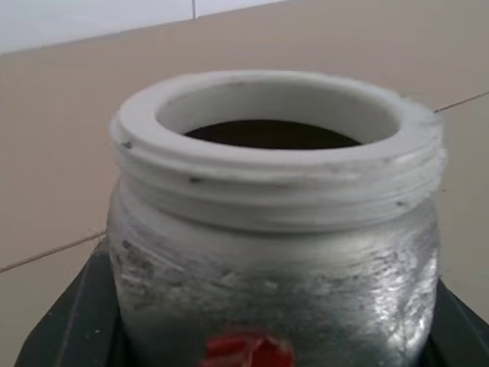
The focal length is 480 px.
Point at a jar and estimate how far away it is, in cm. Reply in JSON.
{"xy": [300, 241], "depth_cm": 5.4}
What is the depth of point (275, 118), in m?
0.073
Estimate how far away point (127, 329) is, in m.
0.065
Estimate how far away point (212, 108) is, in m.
0.072
